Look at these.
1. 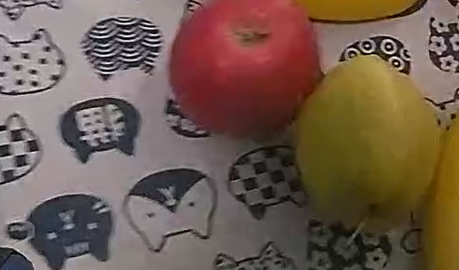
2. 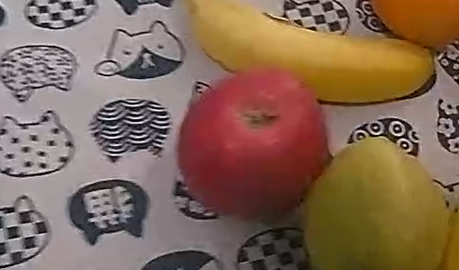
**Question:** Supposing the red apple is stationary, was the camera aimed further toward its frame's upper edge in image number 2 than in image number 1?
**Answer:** yes

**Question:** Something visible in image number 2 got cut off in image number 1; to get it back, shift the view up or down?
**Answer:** up

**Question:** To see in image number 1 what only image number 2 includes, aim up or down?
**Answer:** up

